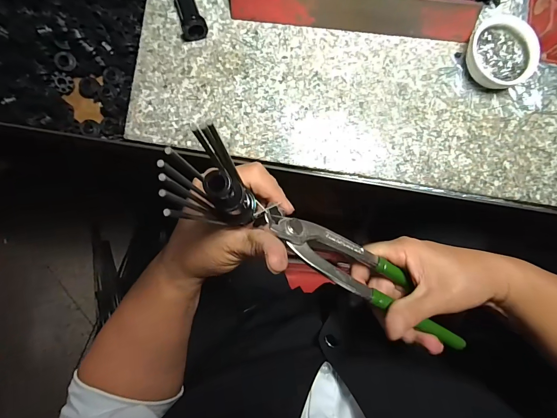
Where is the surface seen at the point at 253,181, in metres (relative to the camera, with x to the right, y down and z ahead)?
(-0.016, -0.018, 0.222)

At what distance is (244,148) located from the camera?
0.34 metres

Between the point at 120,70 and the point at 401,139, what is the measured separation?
1.005ft

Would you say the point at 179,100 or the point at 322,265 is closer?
the point at 322,265

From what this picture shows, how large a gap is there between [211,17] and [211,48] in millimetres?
33

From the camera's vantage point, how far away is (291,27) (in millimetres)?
357

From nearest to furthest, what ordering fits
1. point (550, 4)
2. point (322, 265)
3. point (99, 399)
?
point (322, 265) → point (99, 399) → point (550, 4)

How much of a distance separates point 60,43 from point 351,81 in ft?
0.97

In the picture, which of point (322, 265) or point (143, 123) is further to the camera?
point (143, 123)

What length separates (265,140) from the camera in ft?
1.12

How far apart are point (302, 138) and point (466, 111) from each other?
0.19m

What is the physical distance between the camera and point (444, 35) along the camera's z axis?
1.172 feet

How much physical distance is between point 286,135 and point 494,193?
23.7 cm

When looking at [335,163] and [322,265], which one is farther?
[335,163]

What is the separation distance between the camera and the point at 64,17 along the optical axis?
0.35m

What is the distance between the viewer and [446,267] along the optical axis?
0.24 meters

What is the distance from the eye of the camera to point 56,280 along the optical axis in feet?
3.75

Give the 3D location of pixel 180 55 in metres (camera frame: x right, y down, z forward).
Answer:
(-0.097, -0.155, 0.351)

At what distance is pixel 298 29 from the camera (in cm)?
35.6

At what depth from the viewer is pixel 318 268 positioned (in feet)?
0.75

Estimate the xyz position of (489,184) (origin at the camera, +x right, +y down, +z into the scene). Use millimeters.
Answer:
(236, -27, 342)

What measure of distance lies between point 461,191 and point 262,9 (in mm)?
286

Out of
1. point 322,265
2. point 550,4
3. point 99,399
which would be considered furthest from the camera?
point 550,4
